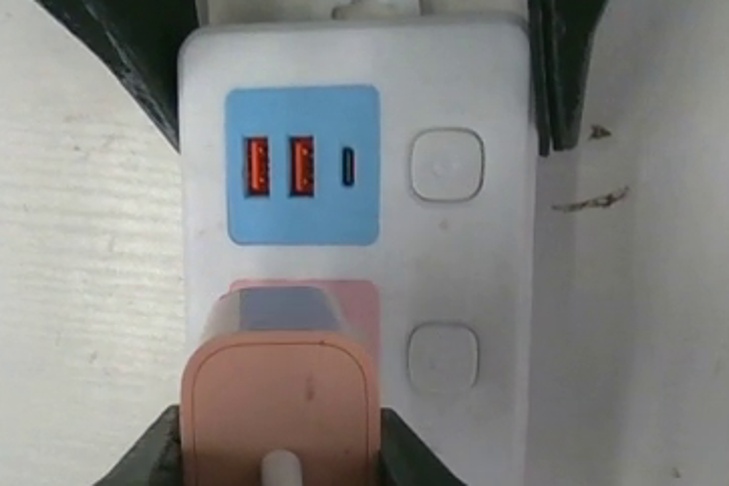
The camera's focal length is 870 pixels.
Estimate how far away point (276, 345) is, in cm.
11.4
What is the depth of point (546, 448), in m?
0.22
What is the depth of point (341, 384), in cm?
11.5
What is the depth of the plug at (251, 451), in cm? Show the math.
Physical size ≈ 2.6 cm
Edge pixels: (182, 451), (377, 451)
Size in the image = 377 − 182 = 195 px
Depth = focal length × physical size / size in the image = 870 × 2.6 / 195 = 11.6 cm
